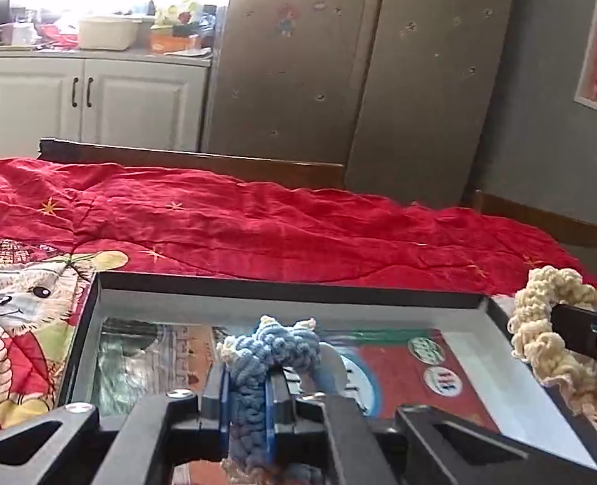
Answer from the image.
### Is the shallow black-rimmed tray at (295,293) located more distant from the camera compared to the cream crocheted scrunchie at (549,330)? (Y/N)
Y.

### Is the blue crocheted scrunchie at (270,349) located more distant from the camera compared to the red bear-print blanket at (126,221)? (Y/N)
N.

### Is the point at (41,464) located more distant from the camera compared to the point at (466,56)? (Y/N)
N.

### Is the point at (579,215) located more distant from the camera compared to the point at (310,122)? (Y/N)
N.

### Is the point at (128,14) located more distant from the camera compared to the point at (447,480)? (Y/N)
Y.

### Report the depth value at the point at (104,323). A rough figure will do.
291 mm.

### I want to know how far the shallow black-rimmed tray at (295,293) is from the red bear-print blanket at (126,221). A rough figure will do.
204 mm.

